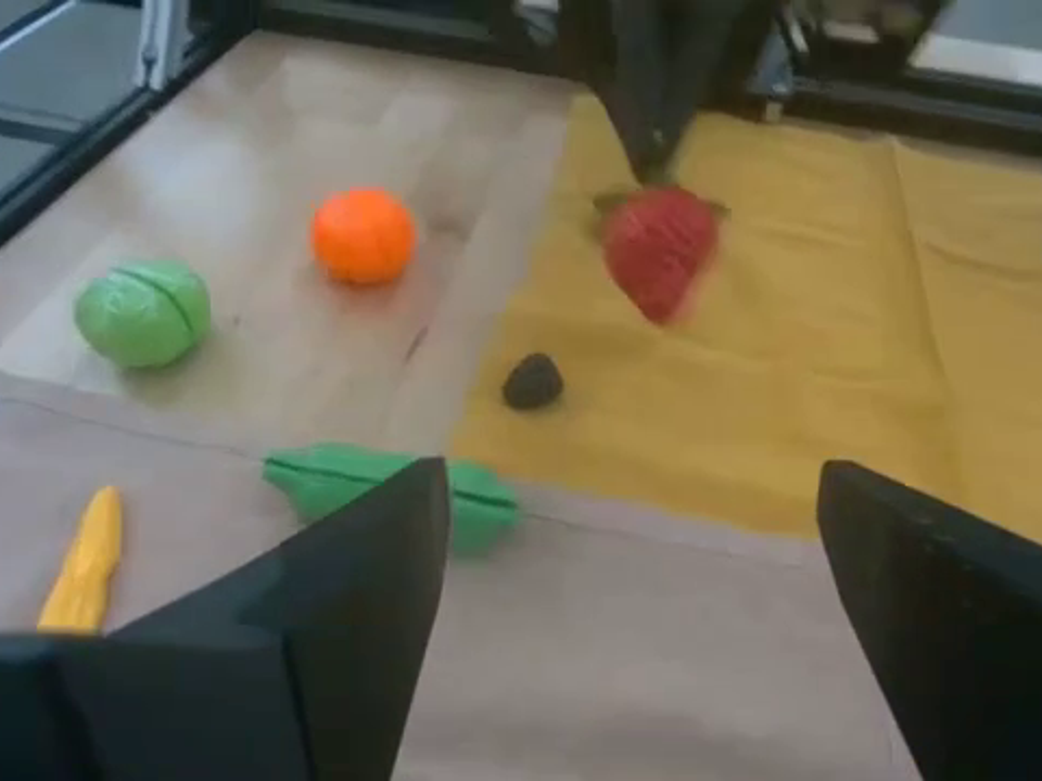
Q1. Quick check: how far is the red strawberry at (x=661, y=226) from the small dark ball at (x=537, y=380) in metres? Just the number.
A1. 0.142

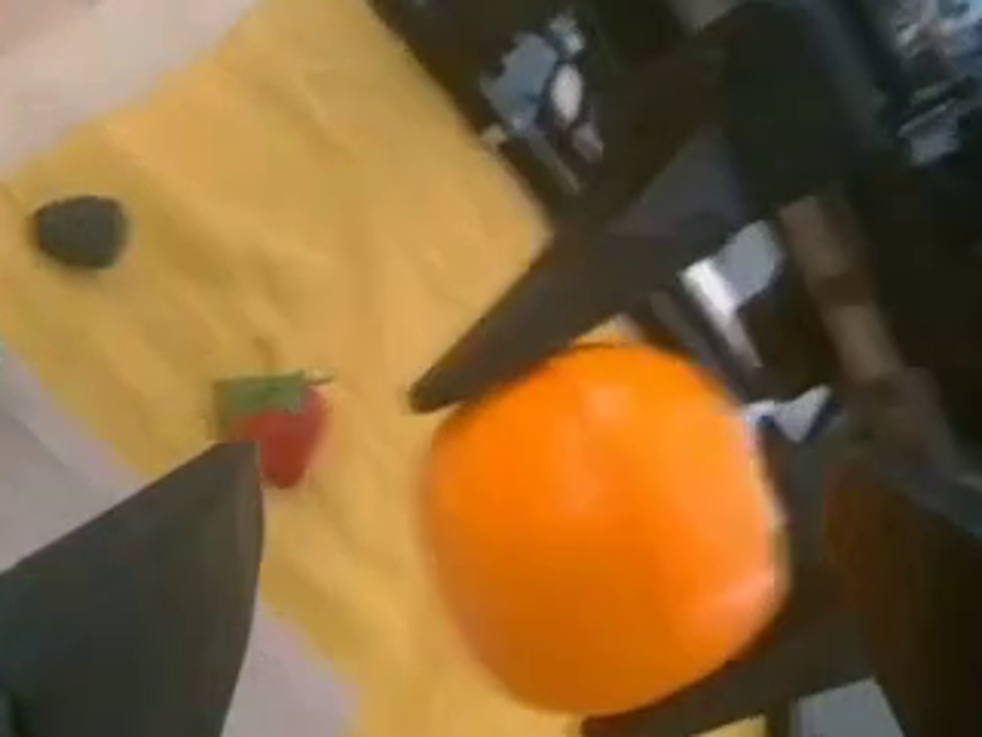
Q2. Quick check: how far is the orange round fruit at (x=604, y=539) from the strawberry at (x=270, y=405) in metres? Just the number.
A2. 0.203

